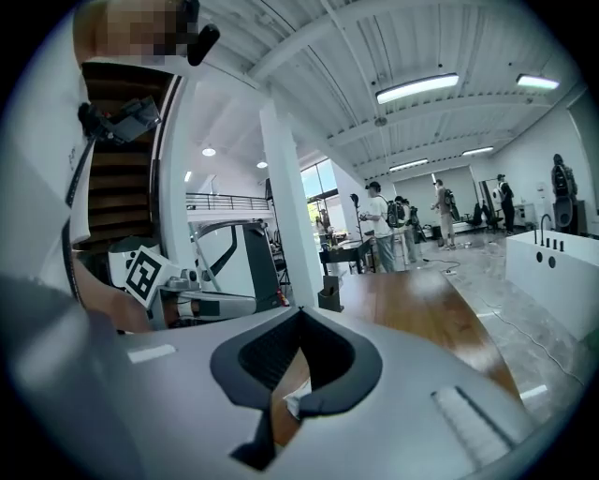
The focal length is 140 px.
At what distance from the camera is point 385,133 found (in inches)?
91.76

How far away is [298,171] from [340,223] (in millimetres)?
5261

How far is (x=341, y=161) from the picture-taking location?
3.074 metres

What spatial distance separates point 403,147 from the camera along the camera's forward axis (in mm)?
2857

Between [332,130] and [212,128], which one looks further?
[212,128]

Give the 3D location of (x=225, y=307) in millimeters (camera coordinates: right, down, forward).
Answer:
(-96, 88, 155)

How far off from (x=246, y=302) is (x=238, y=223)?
3.831 ft

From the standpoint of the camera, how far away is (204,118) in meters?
2.655

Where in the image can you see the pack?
(293,403)

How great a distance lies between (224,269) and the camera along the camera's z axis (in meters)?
1.069

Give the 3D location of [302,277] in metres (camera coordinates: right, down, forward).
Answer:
(0.012, 0.359, 1.207)

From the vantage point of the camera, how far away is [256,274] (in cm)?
124.7

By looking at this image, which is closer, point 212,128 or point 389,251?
point 389,251

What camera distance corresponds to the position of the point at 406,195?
4.295 m

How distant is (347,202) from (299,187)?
5.025 meters

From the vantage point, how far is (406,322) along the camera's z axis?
1.217ft

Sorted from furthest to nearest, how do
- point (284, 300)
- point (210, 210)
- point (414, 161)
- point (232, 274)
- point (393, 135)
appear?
1. point (210, 210)
2. point (414, 161)
3. point (393, 135)
4. point (284, 300)
5. point (232, 274)

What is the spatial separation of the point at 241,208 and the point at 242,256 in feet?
20.861
